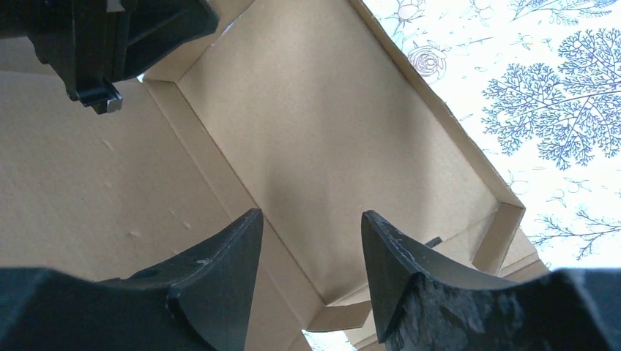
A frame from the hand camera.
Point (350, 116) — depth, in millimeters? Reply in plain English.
The z-distance from the camera to point (350, 116) is 217 millimeters.
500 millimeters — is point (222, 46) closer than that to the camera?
yes
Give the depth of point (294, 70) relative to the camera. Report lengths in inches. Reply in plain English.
Relative to the camera, point (294, 70) sits at a depth of 8.8 inches.
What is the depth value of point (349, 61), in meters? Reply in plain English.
Point (349, 61) lies at roughly 0.217 meters from the camera.
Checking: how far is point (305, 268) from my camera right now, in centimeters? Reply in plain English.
The camera sees point (305, 268) at a depth of 22.4 centimeters.
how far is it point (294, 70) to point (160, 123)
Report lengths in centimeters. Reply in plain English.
distance from point (294, 70) to point (160, 123) is roughly 9.8 centimeters
